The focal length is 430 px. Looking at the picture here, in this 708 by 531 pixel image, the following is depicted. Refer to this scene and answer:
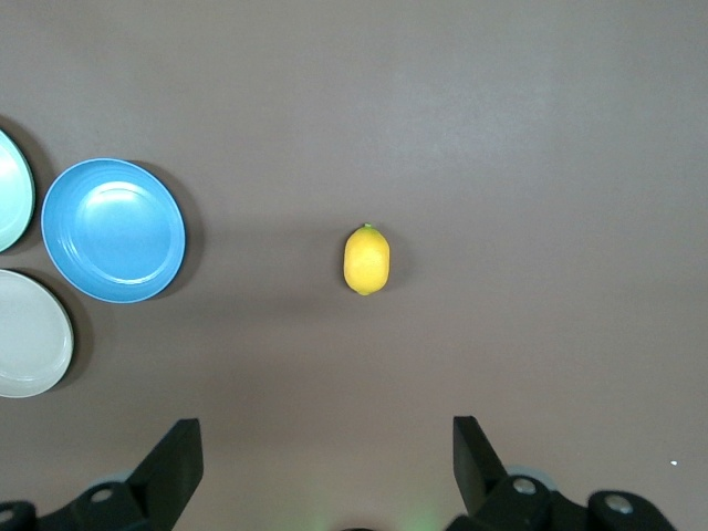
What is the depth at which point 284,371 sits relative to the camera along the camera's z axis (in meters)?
0.637

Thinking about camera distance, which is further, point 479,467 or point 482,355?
point 482,355

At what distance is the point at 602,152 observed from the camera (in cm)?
54.9

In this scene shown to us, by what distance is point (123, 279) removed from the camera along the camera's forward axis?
60.9 cm

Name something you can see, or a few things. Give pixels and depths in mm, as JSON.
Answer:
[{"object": "lemon", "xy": [365, 260], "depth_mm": 534}, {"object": "blue plate", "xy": [114, 229], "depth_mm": 595}]

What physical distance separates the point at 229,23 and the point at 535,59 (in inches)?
15.24

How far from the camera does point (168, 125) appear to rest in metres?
0.567

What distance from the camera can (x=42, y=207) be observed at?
1.875 feet

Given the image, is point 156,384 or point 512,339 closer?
point 512,339

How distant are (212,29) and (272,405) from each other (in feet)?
1.732

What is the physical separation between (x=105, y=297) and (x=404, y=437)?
48.4 cm

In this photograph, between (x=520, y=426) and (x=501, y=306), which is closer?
(x=501, y=306)

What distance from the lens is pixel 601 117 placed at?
1.770 ft

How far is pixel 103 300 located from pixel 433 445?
52.9 centimetres

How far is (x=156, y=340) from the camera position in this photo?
63.7cm

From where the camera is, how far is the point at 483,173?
56.2 centimetres

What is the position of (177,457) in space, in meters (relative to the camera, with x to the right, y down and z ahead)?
(-0.054, 0.057, 0.128)

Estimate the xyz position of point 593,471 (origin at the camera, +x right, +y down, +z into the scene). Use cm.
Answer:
(36.4, 31.4, 65.1)
